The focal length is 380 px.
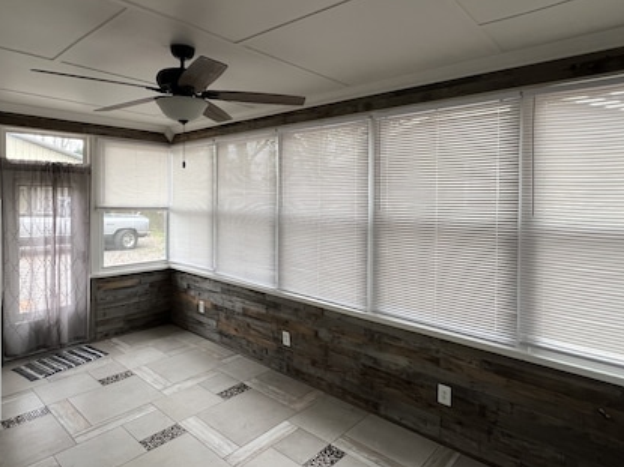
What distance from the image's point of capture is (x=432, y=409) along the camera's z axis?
2769 millimetres

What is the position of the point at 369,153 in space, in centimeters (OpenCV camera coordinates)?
(45, -64, 292)

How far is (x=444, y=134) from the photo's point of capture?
2523 mm

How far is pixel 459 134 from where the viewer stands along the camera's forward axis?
245 centimetres

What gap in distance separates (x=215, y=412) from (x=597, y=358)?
2.62 meters

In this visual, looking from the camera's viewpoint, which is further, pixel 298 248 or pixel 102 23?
pixel 298 248

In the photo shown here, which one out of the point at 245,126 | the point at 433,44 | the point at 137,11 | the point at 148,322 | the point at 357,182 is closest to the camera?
the point at 137,11

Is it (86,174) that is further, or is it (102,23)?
(86,174)

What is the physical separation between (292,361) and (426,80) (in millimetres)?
2703

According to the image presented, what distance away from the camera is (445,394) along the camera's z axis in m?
2.68

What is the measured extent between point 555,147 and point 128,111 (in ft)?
12.9

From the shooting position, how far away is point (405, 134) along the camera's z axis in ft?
8.89

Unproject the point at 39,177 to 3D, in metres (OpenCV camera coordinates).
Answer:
(-2.83, -0.60, 3.93)

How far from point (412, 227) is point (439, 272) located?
0.36 meters

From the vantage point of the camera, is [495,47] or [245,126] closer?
[495,47]

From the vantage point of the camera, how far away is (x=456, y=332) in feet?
8.52

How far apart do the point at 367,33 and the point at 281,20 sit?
1.55ft

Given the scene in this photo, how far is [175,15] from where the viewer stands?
1730 mm

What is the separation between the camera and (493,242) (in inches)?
93.8

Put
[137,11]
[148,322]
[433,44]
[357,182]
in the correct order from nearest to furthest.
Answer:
1. [137,11]
2. [433,44]
3. [357,182]
4. [148,322]

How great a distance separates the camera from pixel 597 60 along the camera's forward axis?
1.94 metres

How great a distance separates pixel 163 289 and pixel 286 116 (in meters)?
2.95

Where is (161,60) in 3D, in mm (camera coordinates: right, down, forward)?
(-963, -1119, 2342)
